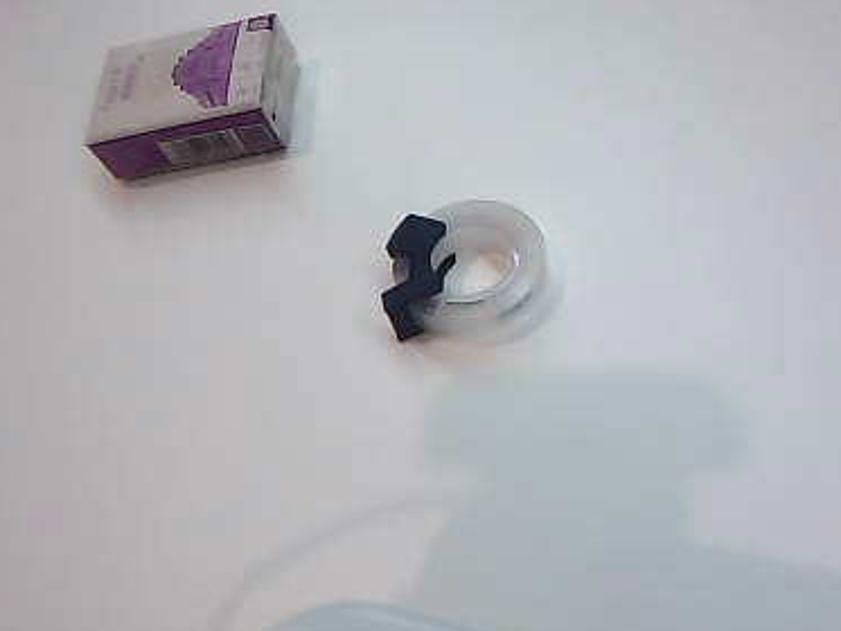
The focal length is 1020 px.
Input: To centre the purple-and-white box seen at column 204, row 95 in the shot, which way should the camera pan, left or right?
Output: left
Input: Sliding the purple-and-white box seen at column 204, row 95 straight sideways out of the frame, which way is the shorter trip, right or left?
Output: left
